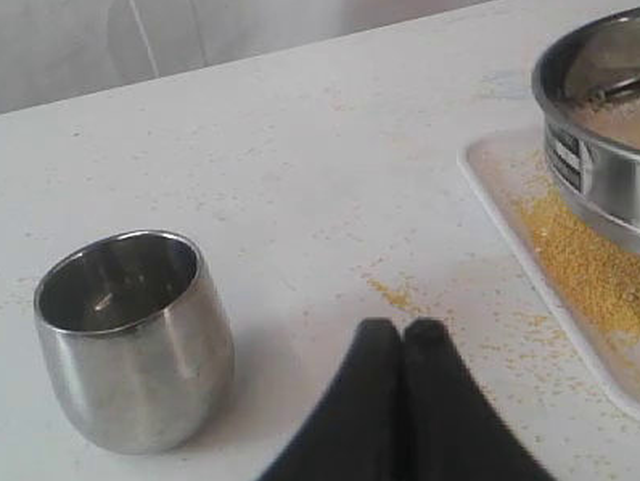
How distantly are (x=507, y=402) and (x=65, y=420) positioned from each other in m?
0.201

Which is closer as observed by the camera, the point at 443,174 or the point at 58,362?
the point at 58,362

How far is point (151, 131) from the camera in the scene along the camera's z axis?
63.0 centimetres

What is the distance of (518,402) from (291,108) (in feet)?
1.138

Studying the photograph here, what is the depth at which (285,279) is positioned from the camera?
1.462ft

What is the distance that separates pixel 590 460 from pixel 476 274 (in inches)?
4.97

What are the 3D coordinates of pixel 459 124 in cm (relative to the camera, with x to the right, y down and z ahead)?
(10.1, -8.4, 56.5)

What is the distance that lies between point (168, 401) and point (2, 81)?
526 millimetres

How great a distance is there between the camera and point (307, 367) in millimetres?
387

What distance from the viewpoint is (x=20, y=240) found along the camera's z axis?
20.41 inches

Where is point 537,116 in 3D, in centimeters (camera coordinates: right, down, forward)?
(15.8, -8.9, 55.9)

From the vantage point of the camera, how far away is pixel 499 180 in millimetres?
491

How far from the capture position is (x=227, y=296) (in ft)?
1.443

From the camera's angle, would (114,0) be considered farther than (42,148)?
Yes

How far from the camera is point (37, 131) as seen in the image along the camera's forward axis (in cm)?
66.2

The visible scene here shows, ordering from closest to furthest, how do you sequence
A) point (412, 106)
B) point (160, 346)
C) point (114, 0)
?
point (160, 346) < point (412, 106) < point (114, 0)

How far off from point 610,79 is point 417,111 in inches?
8.26

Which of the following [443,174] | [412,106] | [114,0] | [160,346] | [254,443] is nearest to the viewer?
[160,346]

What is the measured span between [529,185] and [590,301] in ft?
0.362

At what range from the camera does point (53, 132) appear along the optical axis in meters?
0.654

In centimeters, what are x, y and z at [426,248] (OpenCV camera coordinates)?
(6.1, 0.5, 44.8)

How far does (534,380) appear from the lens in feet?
1.174

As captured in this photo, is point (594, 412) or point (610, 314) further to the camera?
point (610, 314)
